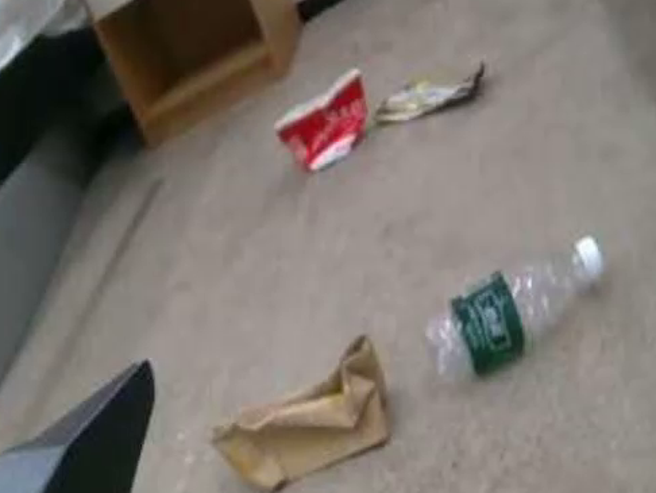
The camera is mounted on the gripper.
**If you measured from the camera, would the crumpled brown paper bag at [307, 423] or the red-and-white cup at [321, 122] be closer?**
The crumpled brown paper bag.

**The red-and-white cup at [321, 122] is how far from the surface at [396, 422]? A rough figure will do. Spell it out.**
Fifty-five centimetres.

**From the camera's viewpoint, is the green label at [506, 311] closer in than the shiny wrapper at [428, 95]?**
Yes.

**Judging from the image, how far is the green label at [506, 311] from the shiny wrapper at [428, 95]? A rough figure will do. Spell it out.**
Fifty-four centimetres.

